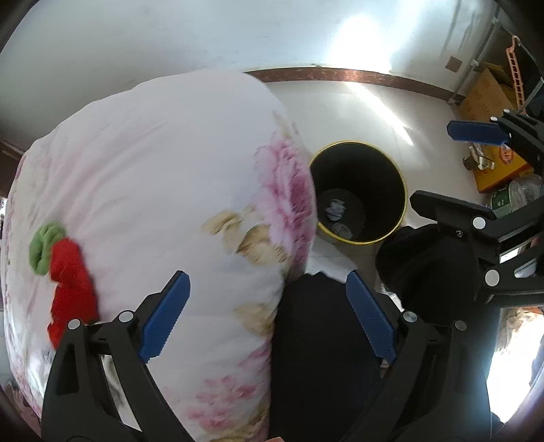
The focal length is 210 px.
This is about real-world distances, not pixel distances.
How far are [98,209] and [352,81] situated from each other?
116.8 centimetres

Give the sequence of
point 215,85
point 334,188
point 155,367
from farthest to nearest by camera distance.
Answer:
point 334,188 > point 215,85 > point 155,367

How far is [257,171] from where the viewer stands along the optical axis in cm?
20.5

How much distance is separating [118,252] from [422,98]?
1.408 m

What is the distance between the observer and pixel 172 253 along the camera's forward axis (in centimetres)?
18.3

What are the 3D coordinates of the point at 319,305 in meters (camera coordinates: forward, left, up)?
(0.207, -0.055, -0.091)

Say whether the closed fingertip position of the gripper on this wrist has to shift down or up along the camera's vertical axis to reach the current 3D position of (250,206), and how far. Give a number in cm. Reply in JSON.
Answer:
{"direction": "up", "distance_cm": 4.8}

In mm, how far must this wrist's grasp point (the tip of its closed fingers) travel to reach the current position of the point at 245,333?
93

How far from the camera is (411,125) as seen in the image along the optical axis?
766mm

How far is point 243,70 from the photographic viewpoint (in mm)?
847

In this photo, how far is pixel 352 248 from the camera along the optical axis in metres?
0.652

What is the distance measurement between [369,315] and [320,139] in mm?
838

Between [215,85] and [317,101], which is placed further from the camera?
[317,101]

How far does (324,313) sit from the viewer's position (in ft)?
0.655

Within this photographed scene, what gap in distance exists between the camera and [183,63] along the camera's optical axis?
2.423 feet

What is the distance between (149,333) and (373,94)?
1176 mm

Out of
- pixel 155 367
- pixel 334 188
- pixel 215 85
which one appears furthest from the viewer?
pixel 334 188

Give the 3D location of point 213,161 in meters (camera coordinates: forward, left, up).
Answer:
(0.197, 0.054, 0.057)

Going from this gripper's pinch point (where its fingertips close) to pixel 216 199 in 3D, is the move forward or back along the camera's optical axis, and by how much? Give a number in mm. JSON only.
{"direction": "forward", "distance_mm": 60}

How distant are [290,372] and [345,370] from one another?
5.6cm

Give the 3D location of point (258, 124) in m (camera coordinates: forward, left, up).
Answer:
(0.220, 0.012, 0.108)

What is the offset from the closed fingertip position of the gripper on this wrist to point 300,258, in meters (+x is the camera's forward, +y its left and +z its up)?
(0.186, -0.049, -0.025)

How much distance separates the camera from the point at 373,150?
0.451 metres

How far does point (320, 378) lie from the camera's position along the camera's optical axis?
0.160 metres

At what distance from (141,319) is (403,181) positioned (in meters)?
0.545

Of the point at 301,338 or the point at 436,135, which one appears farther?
the point at 436,135
